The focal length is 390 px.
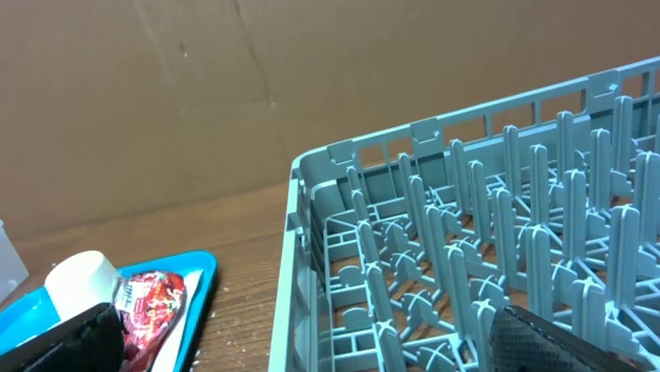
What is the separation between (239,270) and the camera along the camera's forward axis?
0.458 meters

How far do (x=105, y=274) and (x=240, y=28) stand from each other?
1.195 ft

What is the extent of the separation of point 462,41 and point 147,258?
1.735ft

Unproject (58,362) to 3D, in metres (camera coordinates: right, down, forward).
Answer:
(-0.050, 0.032, 0.069)

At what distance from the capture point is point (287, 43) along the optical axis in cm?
55.0

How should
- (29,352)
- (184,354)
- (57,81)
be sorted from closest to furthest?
1. (29,352)
2. (184,354)
3. (57,81)

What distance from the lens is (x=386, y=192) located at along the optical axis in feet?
1.510

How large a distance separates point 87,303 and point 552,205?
1.491 ft

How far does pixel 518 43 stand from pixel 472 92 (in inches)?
3.29

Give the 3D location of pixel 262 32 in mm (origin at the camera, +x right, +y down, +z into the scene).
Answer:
(-96, -216, 544)

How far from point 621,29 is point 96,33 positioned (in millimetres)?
722

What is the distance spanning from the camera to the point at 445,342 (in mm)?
276

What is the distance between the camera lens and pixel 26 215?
725mm

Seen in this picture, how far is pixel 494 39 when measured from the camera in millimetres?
536

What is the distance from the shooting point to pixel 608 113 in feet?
1.317

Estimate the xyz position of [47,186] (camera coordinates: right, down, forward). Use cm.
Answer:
(-52.0, 0.0, 68.9)

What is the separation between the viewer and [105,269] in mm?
381

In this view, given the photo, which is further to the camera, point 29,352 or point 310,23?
point 310,23

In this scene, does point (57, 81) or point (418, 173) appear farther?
point (57, 81)

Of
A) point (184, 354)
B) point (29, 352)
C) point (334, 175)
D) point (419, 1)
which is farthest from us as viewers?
point (419, 1)

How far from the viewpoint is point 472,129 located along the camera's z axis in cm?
58.8

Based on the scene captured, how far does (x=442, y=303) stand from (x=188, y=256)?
0.308 meters

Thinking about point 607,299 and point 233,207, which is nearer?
point 607,299
